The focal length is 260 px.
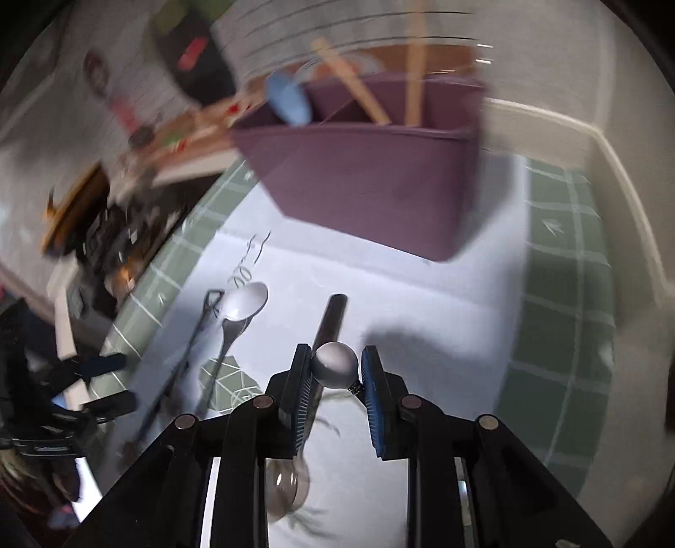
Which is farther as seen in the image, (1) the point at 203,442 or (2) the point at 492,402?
(2) the point at 492,402

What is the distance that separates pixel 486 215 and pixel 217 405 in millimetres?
263

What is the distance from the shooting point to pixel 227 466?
1.99 inches

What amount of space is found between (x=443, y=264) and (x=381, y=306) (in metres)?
0.054

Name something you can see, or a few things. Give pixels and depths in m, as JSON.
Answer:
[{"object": "spoon", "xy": [336, 364], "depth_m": 0.114}, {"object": "purple caddy", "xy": [358, 177], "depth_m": 0.145}, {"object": "white cloth", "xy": [422, 303], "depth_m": 0.166}]

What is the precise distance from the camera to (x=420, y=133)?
0.313ft

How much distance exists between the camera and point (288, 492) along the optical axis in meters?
0.124

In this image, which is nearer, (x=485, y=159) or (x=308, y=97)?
(x=308, y=97)

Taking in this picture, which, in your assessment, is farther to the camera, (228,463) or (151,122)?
(151,122)

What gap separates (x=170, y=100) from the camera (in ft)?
1.125

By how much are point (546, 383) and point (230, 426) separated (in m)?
0.166

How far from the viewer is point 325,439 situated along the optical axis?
0.140m

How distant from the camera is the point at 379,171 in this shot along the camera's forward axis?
0.432 feet

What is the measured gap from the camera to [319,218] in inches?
8.45

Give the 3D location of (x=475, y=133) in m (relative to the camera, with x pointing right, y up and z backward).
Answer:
(0.062, 0.068, -0.089)

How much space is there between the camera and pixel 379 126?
0.104 metres

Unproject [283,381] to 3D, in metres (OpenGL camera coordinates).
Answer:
(-0.020, -0.036, -0.094)

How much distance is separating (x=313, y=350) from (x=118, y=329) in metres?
0.264
